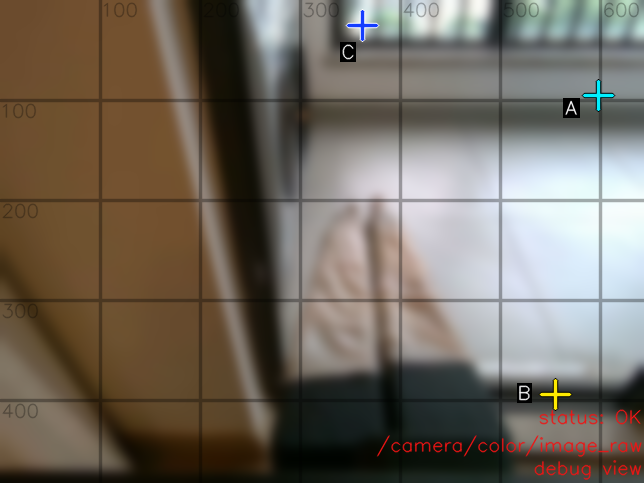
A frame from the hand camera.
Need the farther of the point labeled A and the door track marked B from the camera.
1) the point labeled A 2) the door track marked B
1
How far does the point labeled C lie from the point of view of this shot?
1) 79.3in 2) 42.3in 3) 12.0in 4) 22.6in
1
